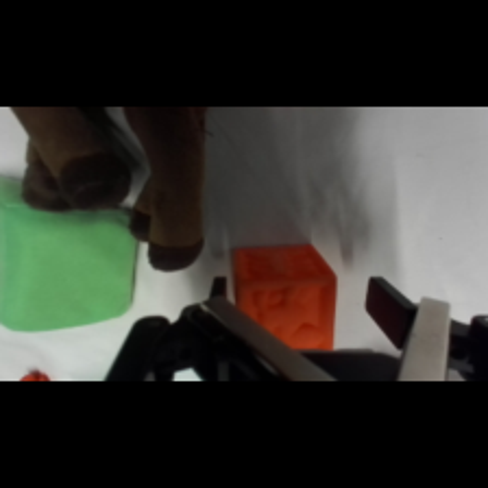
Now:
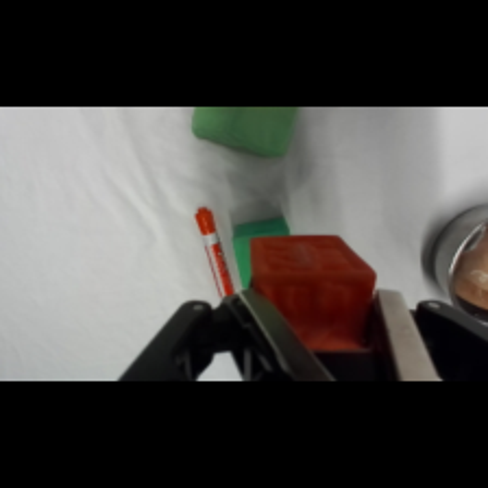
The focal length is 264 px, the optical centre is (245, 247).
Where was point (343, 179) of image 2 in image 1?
hidden
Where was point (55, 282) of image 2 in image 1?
out of view
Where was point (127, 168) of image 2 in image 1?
out of view
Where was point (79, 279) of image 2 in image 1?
out of view
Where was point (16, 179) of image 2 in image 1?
out of view
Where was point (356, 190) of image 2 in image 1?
hidden
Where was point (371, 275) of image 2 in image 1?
on the gripper
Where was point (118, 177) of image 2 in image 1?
out of view
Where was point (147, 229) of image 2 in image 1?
out of view
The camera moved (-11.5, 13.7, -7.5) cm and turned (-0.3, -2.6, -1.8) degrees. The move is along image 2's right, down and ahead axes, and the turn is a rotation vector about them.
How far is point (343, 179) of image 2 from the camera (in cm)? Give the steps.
In image 1: hidden, so can't triangulate
Estimated depth ≈ 27.9 cm
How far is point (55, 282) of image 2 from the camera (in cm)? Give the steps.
In image 1: out of view, so can't triangulate
Estimated depth ≈ 33.0 cm
